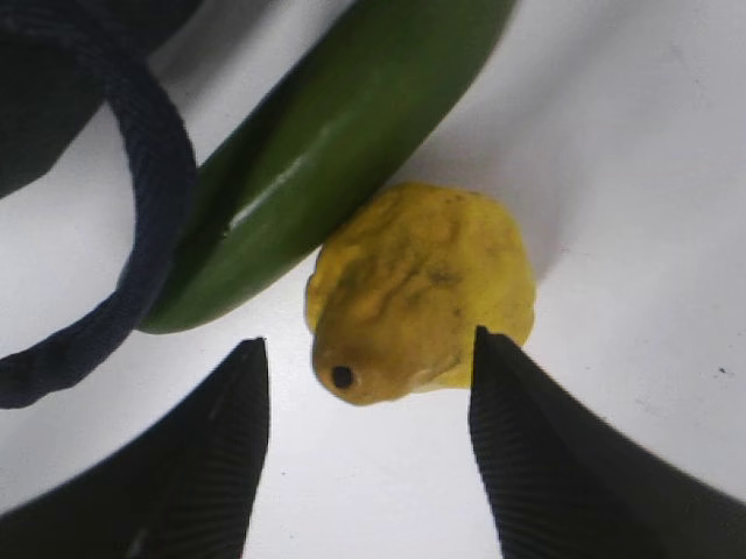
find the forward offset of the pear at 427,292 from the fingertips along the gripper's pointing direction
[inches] 1.3 inches.
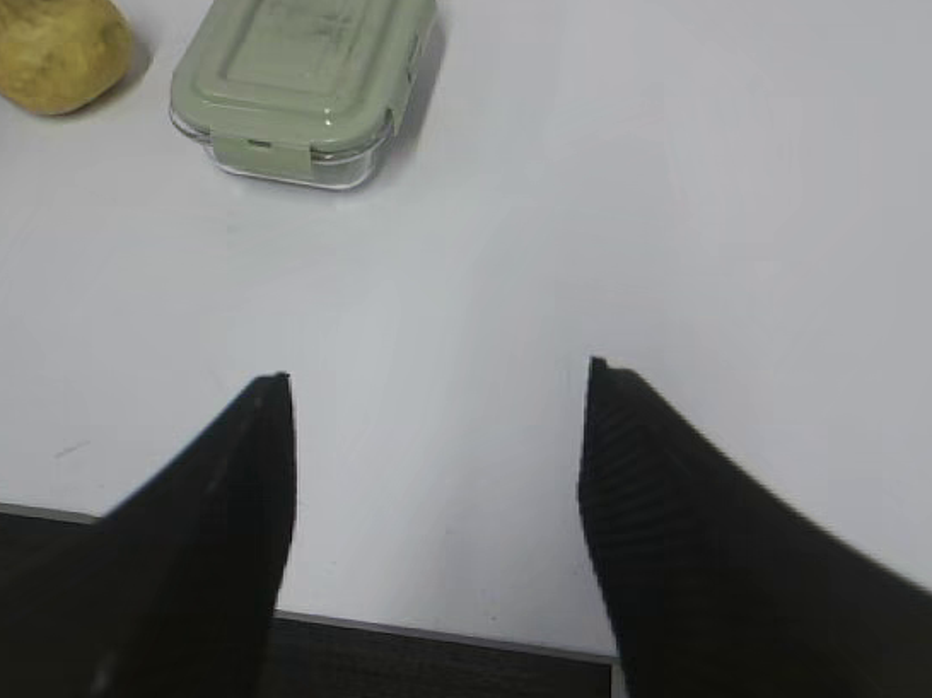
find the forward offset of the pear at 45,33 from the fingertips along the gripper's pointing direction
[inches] 12.5 inches.
